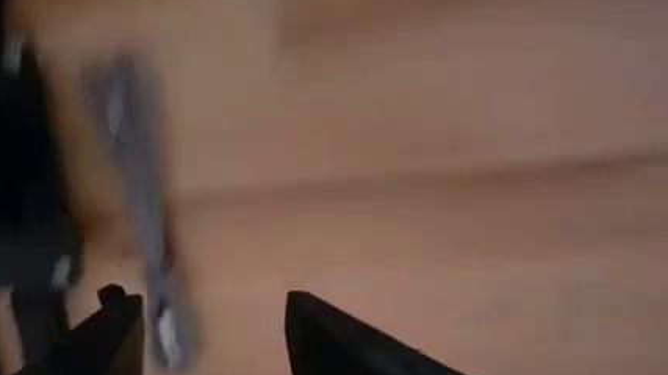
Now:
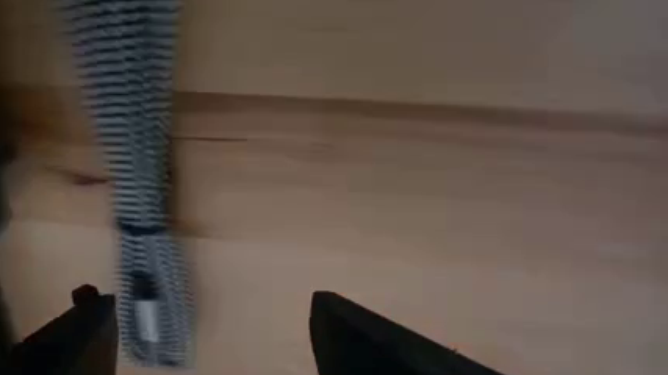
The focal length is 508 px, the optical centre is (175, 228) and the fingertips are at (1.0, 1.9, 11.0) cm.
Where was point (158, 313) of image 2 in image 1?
[172, 324]
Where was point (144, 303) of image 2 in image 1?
[163, 320]
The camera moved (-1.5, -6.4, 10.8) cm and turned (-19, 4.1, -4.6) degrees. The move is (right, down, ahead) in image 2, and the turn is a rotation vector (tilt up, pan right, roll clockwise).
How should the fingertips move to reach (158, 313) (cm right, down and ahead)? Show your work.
Same point in image 1: (172, 324)
Lens distortion: small
Without the rotation = (172, 324) rotated by (19, -4.1, 4.6) degrees = (135, 152)
Shift in y = 152 − 313 = -161 px
Pixels from centre = 152 − 228 = -76 px
Depth = (focal length × move down − pixels from centre × move ahead) ÷ shift = (508 × (-6.4) − (-76) × 10.8) ÷ (-161) = (-3251.2 − (-820.8)) ÷ (-161) = -2430.4 ÷ (-161) = 15.1 cm
Right of the camera = (x − centre x) × depth ÷ focal length = (158 − 175) × 15.1 ÷ 508 = -0.5 cm
Down from the camera = (y − centre y) × depth ÷ focal length = (313 − 228) × 15.1 ÷ 508 = 2.5 cm
Offset = (right, down, depth) − fingertips = (-0.5, 2.5, 15.1) − (1.0, 1.9, 11.0) = (-1.5, 0.6, 4.1) cm
If I closed now, would that point be between the fingertips? no
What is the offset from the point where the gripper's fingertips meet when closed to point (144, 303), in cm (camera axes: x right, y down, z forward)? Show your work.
Same point in image 1: (163, 320)
Lens distortion: small
Without the rotation = (163, 320) rotated by (19, -4.1, 4.6) degrees = (126, 147)
Shift in y = 147 − 303 = -156 px
Pixels from centre = 147 − 228 = -81 px
Depth = (focal length × move down − pixels from centre × move ahead) ÷ shift = (508 × (-6.4) − (-81) × 10.8) ÷ (-156) = (-3251.2 − (-874.8)) ÷ (-156) = -2376.4 ÷ (-156) = 15.2 cm
Right of the camera = (x − centre x) × depth ÷ focal length = (144 − 175) × 15.2 ÷ 508 = -0.9 cm
Down from the camera = (y − centre y) × depth ÷ focal length = (303 − 228) × 15.2 ÷ 508 = 2.2 cm
Offset = (right, down, depth) − fingertips = (-0.9, 2.2, 15.2) − (1.0, 1.9, 11.0) = (-1.9, 0.3, 4.2) cm
If I closed now, would that point be between the fingertips? no
